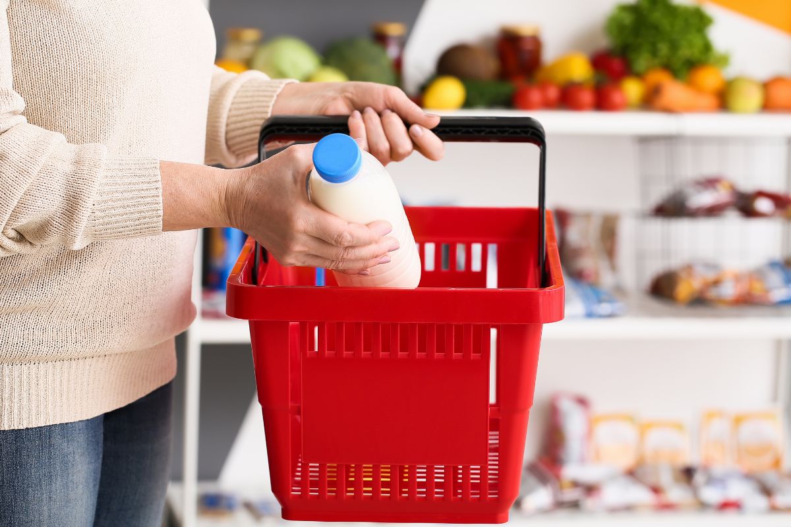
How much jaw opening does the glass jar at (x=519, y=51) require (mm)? roughly 86 mm
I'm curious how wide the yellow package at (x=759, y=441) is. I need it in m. roughly 0.104 m
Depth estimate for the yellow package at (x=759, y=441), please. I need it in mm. roughly 2708 mm
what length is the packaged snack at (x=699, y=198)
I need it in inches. roughly 6.3 in
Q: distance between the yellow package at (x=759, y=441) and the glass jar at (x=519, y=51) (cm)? roughly 98.1 cm
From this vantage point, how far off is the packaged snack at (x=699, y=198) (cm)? roughly 244.9 cm
